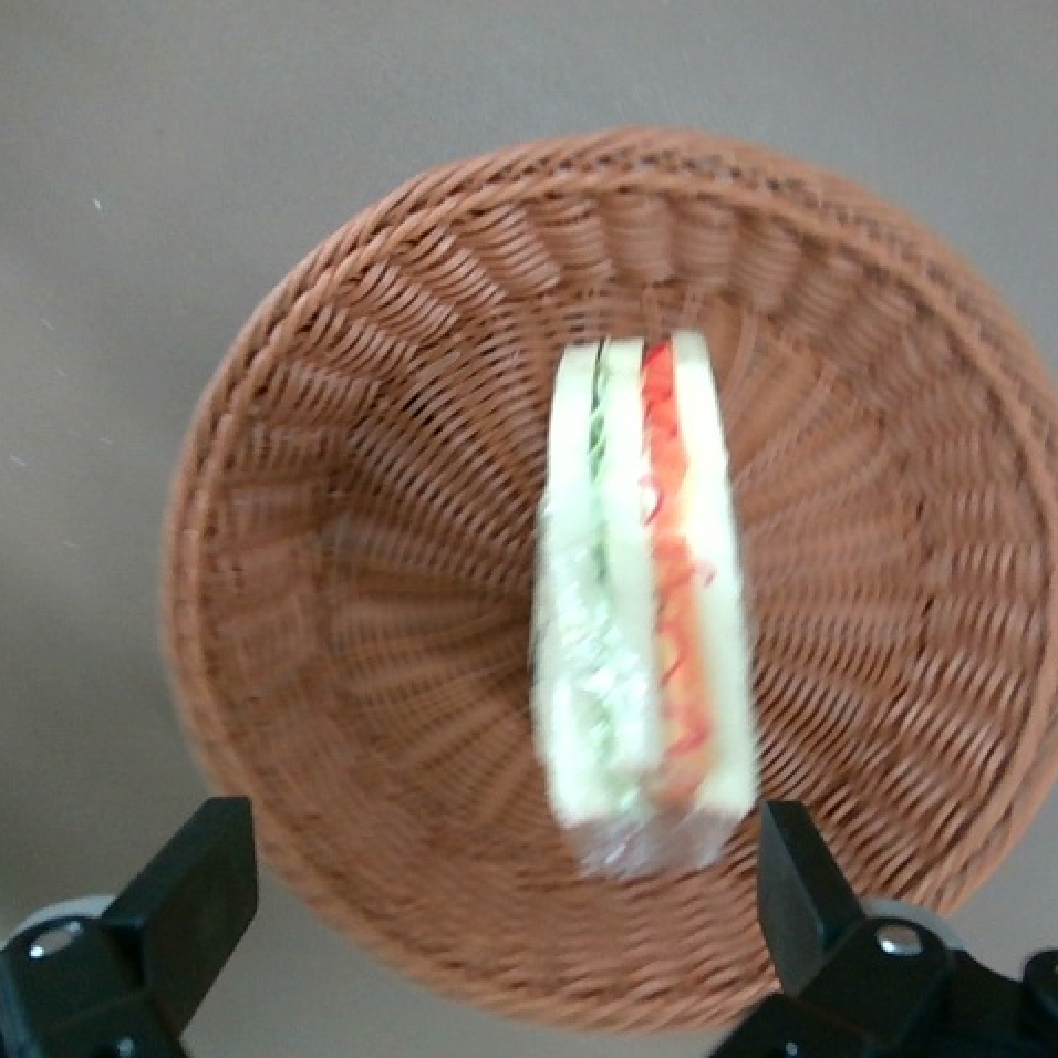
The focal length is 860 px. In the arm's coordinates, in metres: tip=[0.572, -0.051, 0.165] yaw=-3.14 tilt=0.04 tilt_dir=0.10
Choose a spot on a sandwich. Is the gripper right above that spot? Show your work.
Sandwich: at (649, 596)
Going straight down, the gripper lands at: (535, 715)
Gap right in the image ≈ 0.028 m
Gap up in the image ≈ 0.027 m
Image right, in the arm's axes = (cos(yaw), sin(yaw)) = (cos(-3.14), sin(-3.14)) = (-1.000, -0.002)
Image up, in the arm's axes = (-sin(yaw), cos(yaw)) = (0.002, -1.000)
Move = gap right × image right + gap up × image up = 0.028 × (-1.000, -0.002) + 0.027 × (0.002, -1.000) = (-0.028, -0.027) m
New position = tip + move = (0.572, -0.051) + (-0.028, -0.027) = (0.544, -0.078) m
Distance to move = √((-0.028)² + (-0.027)²) = 0.039 m
Lined up (within 0.02 m)? 0.039 ≥ 0.02, so no
